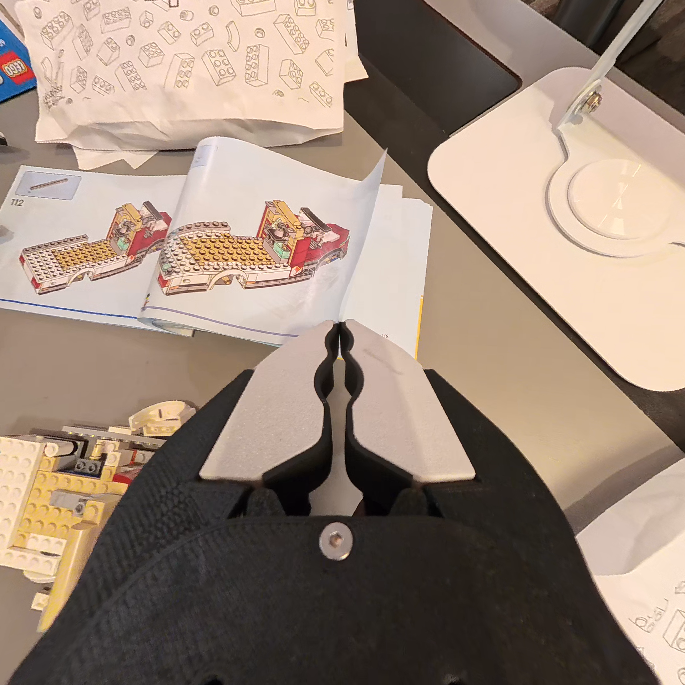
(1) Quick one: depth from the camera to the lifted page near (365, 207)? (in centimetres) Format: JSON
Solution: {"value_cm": 19.7}
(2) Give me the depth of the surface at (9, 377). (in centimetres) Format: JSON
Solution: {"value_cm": 20.7}
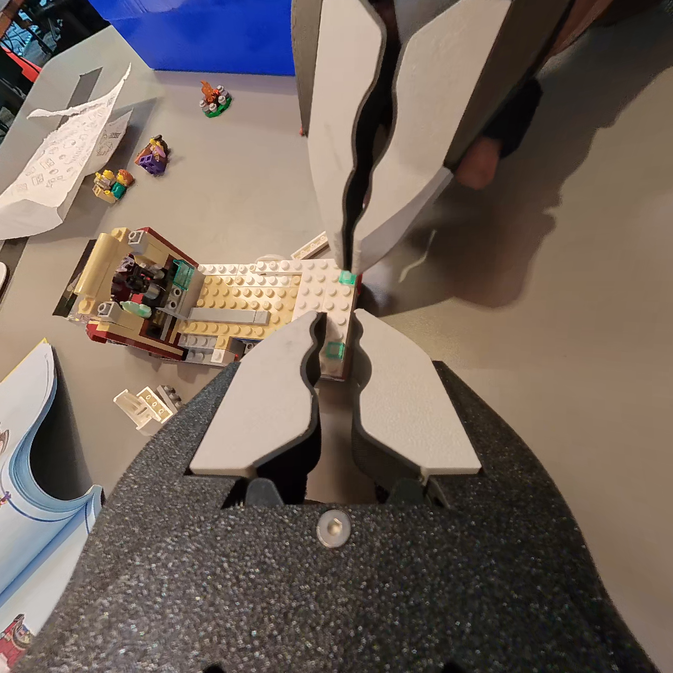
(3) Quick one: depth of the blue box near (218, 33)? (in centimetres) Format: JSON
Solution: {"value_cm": 25.8}
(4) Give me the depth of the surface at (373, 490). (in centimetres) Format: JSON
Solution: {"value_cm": 13.5}
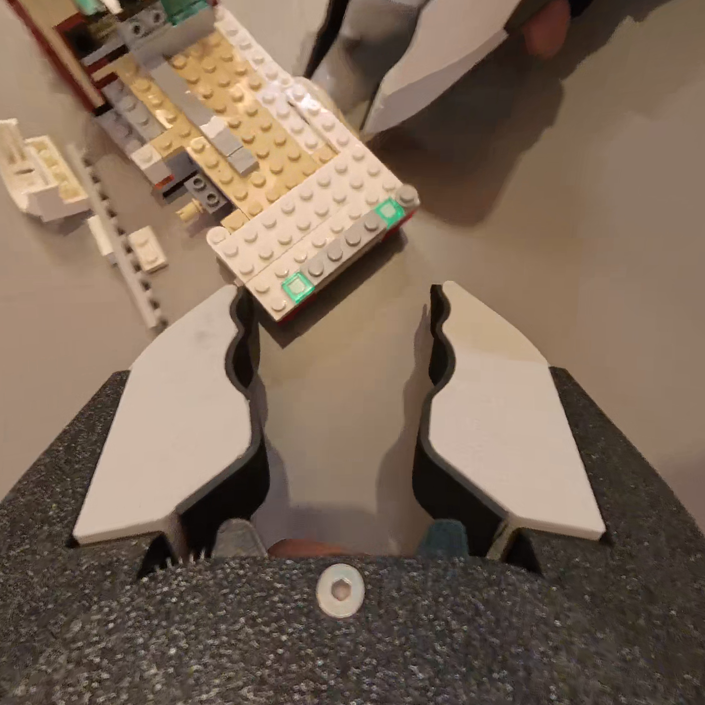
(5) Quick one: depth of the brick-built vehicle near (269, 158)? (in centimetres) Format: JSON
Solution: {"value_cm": 13.9}
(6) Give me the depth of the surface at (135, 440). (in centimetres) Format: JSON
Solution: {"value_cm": 7.4}
